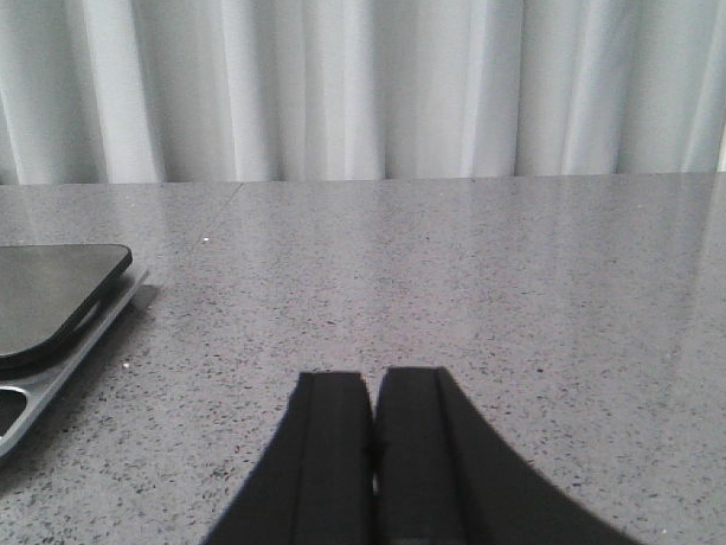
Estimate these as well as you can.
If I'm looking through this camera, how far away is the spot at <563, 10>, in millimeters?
roughly 639mm

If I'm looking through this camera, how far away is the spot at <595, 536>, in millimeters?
roughly 63mm

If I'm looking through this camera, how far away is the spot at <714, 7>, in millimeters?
roughly 630mm

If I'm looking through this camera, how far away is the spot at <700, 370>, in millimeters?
roughly 310mm

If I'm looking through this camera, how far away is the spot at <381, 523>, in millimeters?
roughly 74mm

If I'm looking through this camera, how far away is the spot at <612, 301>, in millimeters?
roughly 384mm

